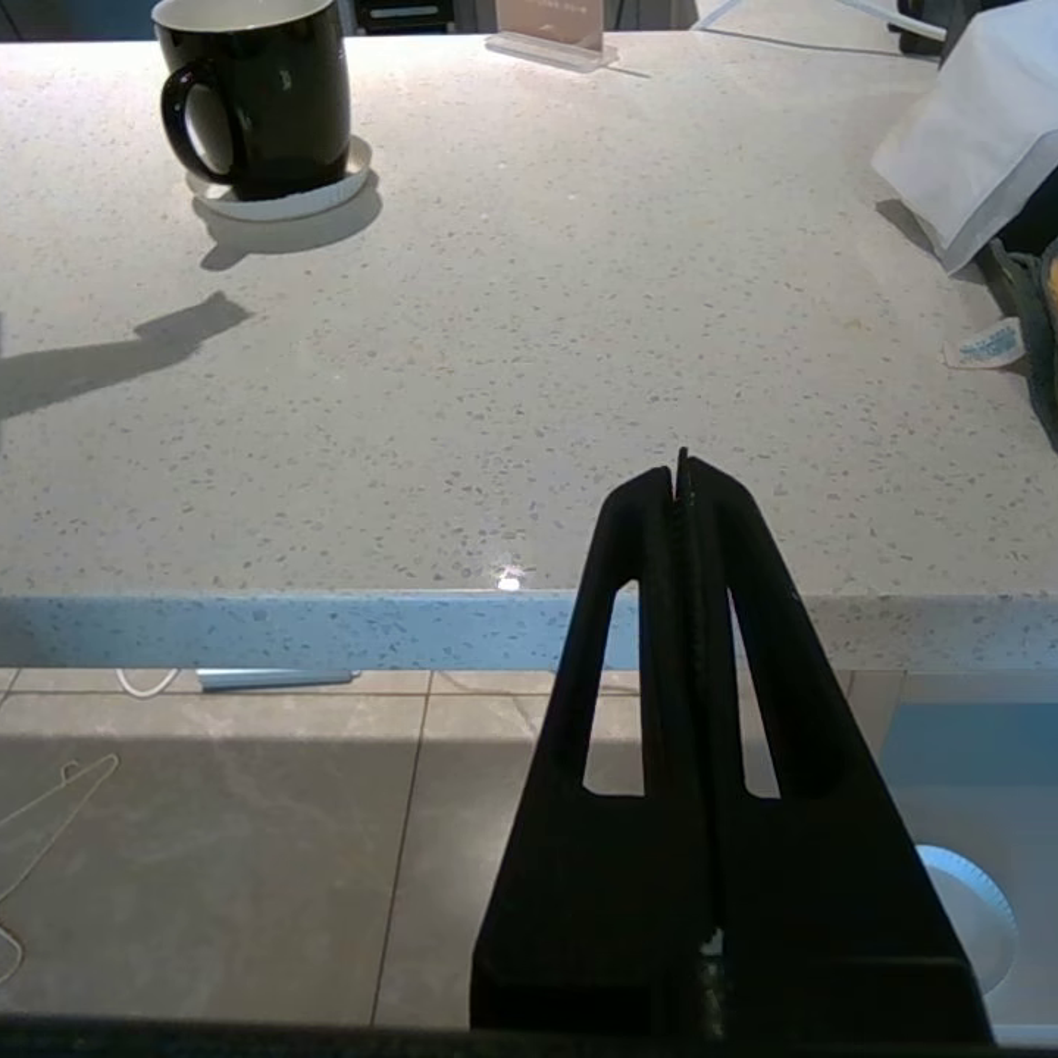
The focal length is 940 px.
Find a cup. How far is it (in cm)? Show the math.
Pixel: (259, 119)
Opposite edges: (162, 99), (348, 99)
Apparent span = 348 - 162 = 186 px
Physical span: about 8.8 cm
Depth = focal length * physical span / apparent span = 940 * 8.8 / 186 = 44.5 cm
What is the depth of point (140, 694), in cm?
126.7
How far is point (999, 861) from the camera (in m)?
0.618
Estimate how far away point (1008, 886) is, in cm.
60.8
